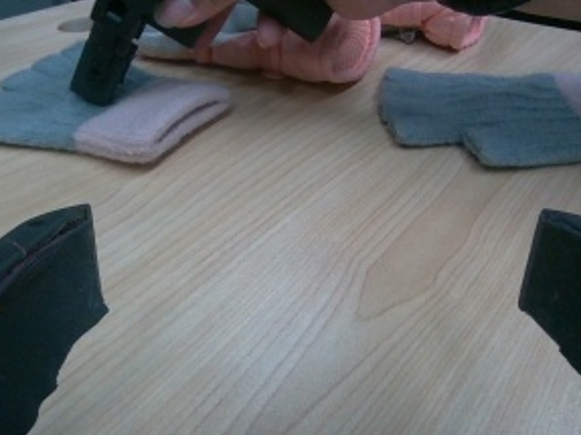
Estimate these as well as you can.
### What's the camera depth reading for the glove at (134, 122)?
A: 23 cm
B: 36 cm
A: 23 cm

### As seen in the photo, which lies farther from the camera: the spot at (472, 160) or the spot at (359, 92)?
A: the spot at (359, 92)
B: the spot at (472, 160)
A: the spot at (359, 92)

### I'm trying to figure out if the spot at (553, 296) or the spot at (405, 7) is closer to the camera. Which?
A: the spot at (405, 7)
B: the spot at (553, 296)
B: the spot at (553, 296)

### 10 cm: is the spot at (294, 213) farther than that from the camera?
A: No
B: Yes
B: Yes

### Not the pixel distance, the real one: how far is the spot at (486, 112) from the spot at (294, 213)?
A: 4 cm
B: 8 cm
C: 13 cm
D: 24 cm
C: 13 cm

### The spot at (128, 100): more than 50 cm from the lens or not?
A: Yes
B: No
B: No

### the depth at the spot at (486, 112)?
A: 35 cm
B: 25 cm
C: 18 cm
B: 25 cm

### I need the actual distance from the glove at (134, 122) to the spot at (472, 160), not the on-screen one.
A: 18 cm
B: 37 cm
A: 18 cm

